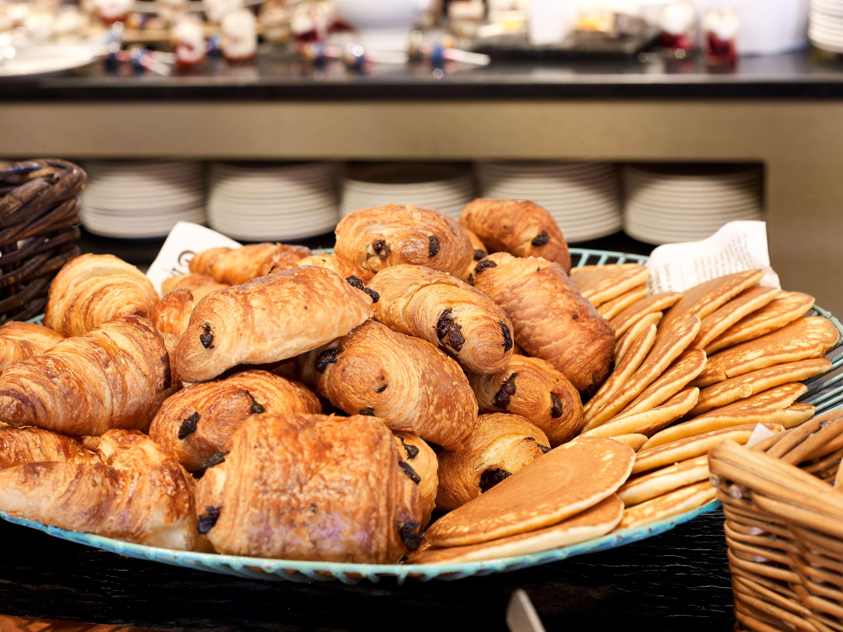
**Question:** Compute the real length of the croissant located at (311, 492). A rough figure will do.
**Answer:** close to 0.09 m

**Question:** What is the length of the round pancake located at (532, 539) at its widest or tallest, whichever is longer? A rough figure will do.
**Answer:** 0.09 m, roughly.

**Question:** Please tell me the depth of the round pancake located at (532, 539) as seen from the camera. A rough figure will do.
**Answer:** I'd say 0.51 m.

